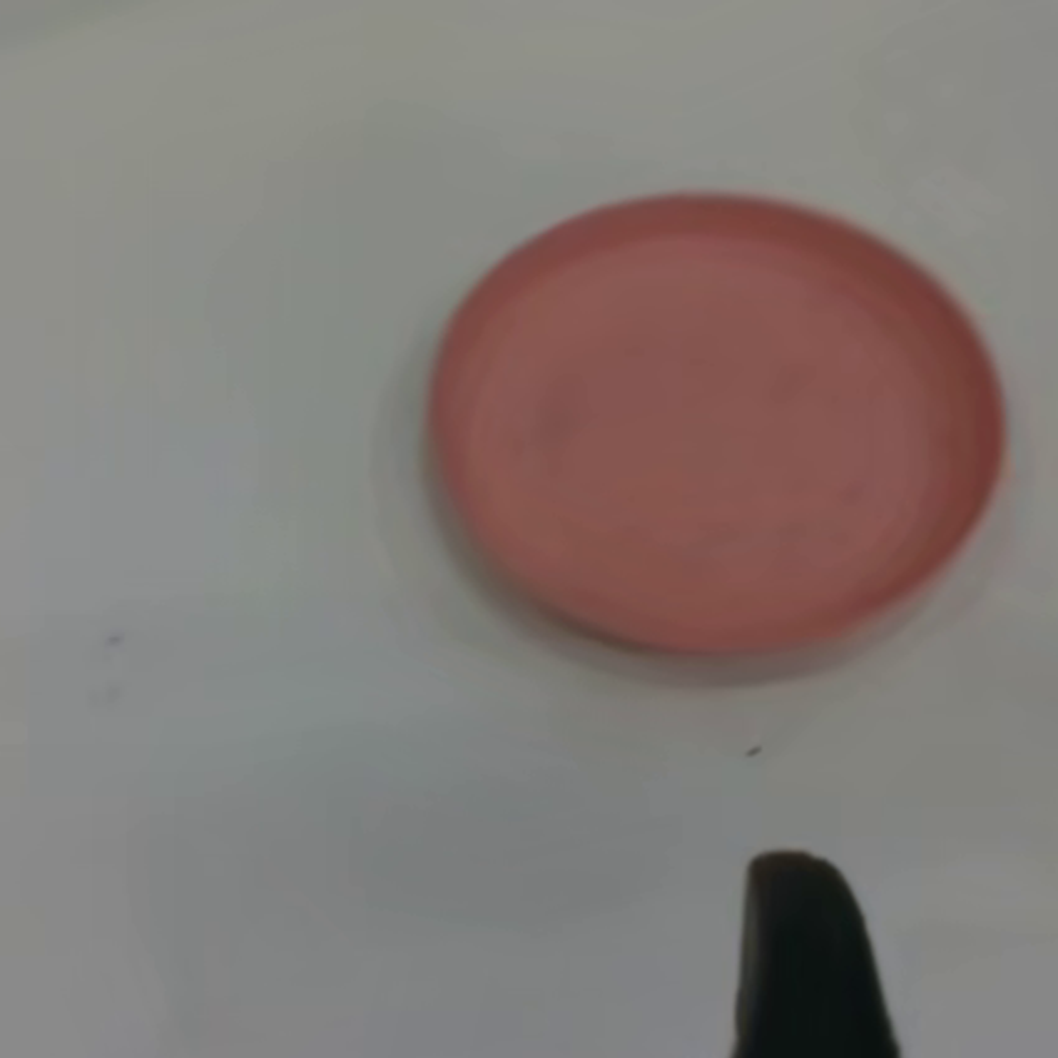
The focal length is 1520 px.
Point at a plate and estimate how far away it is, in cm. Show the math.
Pixel: (720, 419)
Edges: (429, 425), (1004, 425)
Size in the image = 1004 − 429 = 575 px
Real size ≈ 20.0 cm
Distance from the camera = focal length × real size ÷ size in the image = 1520 × 20.0 ÷ 575 = 52.9 cm
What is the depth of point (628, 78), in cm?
63.6
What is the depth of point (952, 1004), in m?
0.445
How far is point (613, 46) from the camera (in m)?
0.646
